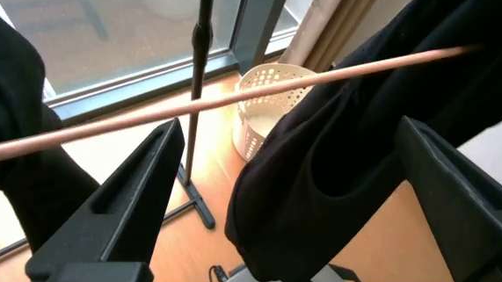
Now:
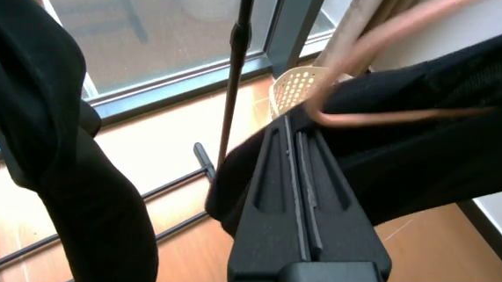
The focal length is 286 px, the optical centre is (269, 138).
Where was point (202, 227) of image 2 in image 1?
[172, 226]
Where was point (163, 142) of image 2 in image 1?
[128, 143]
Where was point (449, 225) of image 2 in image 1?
[409, 210]
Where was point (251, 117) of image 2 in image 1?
[221, 114]
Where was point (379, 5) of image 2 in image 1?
[338, 4]
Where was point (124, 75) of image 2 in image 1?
[84, 74]
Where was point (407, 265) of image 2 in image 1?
[372, 250]
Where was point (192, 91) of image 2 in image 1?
[158, 90]
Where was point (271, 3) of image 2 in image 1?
[235, 1]
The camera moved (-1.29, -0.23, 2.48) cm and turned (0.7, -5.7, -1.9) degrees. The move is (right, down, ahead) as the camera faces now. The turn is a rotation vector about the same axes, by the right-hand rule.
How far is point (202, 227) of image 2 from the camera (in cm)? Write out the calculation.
Same point in image 1: (172, 226)
Lens distortion: small
Corrected for the turn = (172, 226) rotated by (-0.7, 5.7, 1.9) degrees = (200, 225)
Parallax in x = 200 - 202 = -2 px, too small to triangulate
Depth by eye ≈ 108.7 cm
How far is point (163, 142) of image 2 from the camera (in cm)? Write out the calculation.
Same point in image 1: (128, 143)
Lens distortion: small
Corrected for the turn = (128, 143) rotated by (-0.7, 5.7, 1.9) degrees = (162, 142)
Parallax in x = 162 - 163 = -1 px, too small to triangulate
Depth by eye ≈ 121.4 cm
